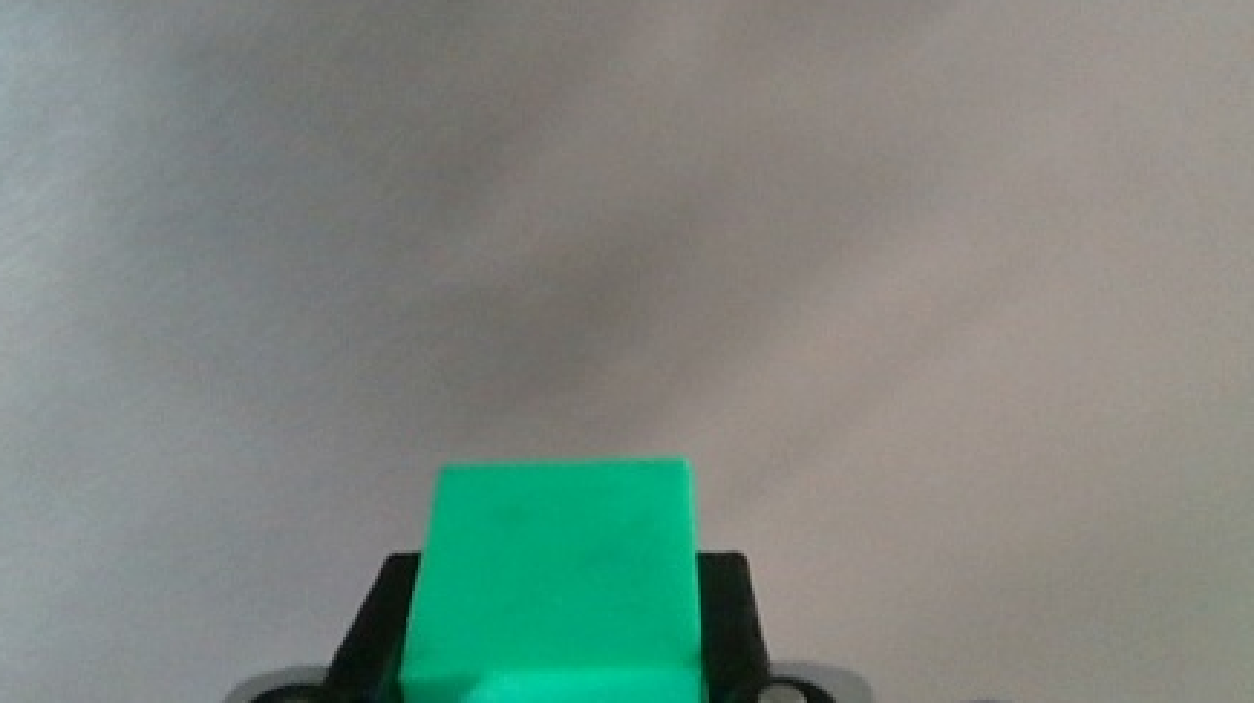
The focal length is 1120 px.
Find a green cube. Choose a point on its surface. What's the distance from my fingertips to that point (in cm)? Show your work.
Where the fingertips would meet: at (564, 609), depth ≈ 16.4 cm
Green cube: at (552, 666), depth ≈ 12.6 cm
Ahead = object depth - fingertip depth = 12.6 - 16.4 = -3.8 cm
Right of the fingertips ≈ 0.1 cm
Down from the fingertips ≈ -0.7 cm
Distance = sqrt(ahead^2 + right^2 + down^2) = sqrt((-3.8)^2 + 0.1^2 + (-0.7)^2) = 3.9 cm
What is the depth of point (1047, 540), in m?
0.34
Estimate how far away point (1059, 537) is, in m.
0.34
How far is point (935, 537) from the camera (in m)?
0.33
